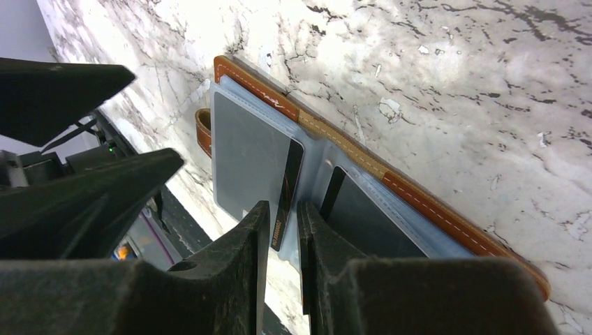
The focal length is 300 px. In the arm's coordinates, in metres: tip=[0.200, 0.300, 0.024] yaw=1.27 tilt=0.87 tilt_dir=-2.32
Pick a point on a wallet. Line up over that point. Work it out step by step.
Wallet: pixel (286, 160)
Spot straight below the gripper: (288, 204)
Gap right in the picture ≈ 0.000 m
Gap up in the picture ≈ 0.026 m
Picture right, in the arm's axes = (cos(yaw), sin(yaw)) = (cos(1.27), sin(1.27)) = (0.296, 0.955)
Picture up, in the arm's axes = (-sin(yaw), cos(yaw)) = (-0.955, 0.296)
Move = gap right * picture right + gap up * picture up = 0.000 * (0.296, 0.955) + 0.026 * (-0.955, 0.296) = (-0.025, 0.008) m
Goal = tip + move = (0.200, 0.300) + (-0.025, 0.008) = (0.175, 0.308) m
Distance to move = sqrt((-0.025)^2 + 0.008^2) = 0.026 m
Lined up before moving (within 0.02 m)? 0.026 >= 0.02, so no
